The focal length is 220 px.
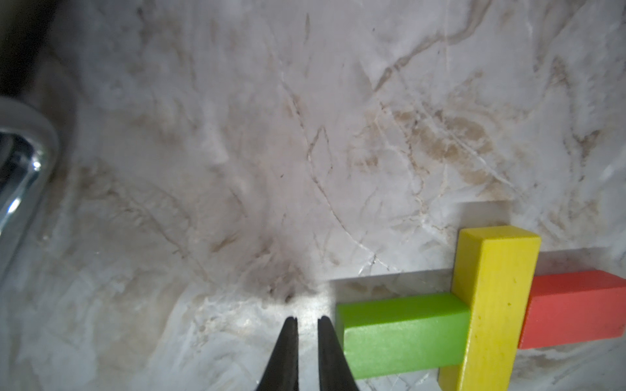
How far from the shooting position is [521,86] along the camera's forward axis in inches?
3.73

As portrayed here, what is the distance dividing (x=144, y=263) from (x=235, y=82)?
79 millimetres

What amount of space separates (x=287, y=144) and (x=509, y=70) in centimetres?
9.8

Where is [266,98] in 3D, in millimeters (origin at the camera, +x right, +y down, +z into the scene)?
(-16, -38, 85)

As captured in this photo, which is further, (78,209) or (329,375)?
(78,209)

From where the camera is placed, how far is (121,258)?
9.2cm

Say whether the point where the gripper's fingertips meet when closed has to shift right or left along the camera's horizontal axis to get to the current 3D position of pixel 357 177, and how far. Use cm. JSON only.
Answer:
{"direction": "right", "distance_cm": 2.1}

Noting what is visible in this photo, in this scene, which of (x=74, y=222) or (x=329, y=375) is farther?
(x=74, y=222)

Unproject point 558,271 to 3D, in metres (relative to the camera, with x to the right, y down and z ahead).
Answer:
(0.136, 0.035, 0.119)

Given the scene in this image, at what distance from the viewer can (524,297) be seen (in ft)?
0.335

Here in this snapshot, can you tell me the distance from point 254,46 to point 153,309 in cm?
11.1

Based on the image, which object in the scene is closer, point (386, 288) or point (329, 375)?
point (329, 375)

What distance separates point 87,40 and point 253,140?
0.203 ft

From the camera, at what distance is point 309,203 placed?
0.095 metres

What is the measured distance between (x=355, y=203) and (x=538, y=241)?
8.1 centimetres

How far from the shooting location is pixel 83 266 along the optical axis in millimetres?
91

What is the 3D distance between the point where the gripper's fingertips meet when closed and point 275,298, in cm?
2.0

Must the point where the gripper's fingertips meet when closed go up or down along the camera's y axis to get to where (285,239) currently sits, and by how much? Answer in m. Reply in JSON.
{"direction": "up", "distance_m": 0.035}

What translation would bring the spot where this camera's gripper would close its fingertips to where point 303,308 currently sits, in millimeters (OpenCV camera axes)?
(-3, -3, 11)

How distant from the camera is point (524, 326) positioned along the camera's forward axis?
106mm

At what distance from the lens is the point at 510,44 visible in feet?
0.297

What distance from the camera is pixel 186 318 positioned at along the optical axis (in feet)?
0.330

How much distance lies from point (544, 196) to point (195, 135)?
16.3cm

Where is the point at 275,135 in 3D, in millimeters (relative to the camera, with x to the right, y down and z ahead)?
(-13, -25, 88)

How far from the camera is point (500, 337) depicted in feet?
0.348
